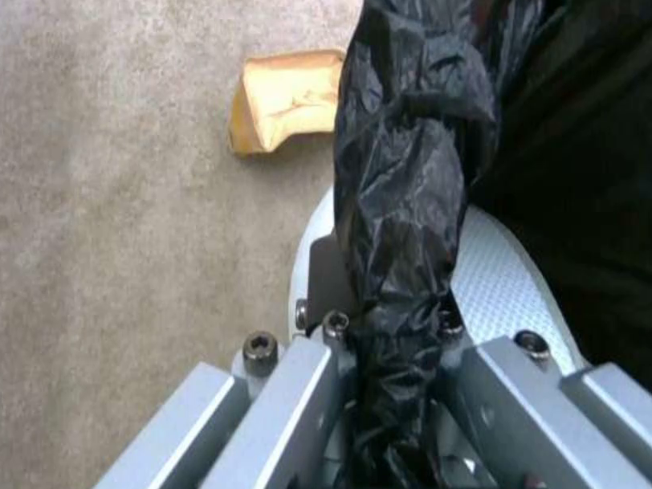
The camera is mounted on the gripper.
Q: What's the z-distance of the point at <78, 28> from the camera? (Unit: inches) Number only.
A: 19.8
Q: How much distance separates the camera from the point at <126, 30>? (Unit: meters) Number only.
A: 0.517
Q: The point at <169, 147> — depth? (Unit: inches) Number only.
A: 19.5
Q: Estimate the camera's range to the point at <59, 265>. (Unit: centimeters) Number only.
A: 43.9
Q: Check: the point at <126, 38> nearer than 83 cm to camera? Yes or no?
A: yes
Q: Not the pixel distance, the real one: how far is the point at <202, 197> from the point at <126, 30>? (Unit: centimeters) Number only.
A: 20.5
